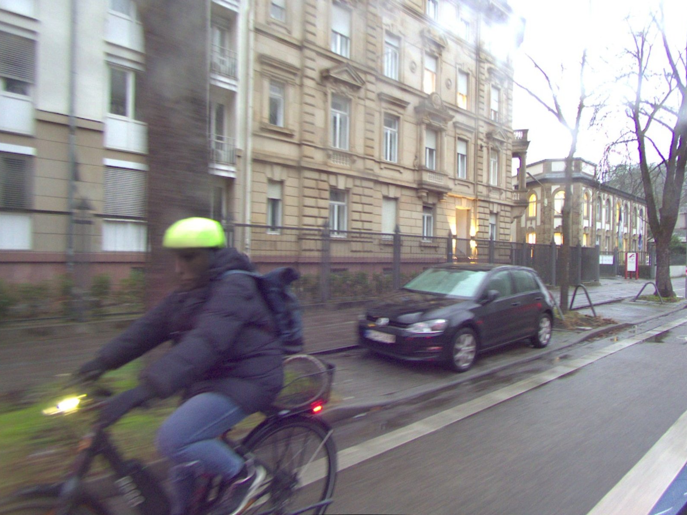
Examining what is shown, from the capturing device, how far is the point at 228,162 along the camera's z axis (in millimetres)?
15109

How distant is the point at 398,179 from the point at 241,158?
315 inches

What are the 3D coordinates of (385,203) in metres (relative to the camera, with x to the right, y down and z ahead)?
(2.03, -2.52, 20.39)

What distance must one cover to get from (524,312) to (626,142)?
12018mm

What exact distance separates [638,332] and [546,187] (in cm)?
3003

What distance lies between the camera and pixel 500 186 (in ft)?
86.4

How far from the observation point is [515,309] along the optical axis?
661 centimetres

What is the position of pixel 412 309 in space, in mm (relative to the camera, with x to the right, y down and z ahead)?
(959, 693, 5856)

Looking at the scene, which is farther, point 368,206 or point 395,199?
point 395,199

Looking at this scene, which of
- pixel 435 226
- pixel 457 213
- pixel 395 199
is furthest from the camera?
pixel 457 213

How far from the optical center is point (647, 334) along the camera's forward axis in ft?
28.7

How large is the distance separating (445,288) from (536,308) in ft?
5.09

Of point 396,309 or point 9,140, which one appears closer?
point 396,309

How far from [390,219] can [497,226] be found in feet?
31.8

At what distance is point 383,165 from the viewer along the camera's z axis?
783 inches

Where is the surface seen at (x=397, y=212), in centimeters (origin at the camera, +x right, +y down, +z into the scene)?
(268, -213, 2084)

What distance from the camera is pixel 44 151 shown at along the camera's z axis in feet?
38.4

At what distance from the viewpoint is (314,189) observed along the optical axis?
677 inches

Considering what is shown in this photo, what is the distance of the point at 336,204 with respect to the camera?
18311mm

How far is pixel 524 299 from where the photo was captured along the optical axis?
270 inches

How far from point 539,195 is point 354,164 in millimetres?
25050

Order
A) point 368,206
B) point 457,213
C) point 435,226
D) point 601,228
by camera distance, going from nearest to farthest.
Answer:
point 368,206 < point 435,226 < point 457,213 < point 601,228
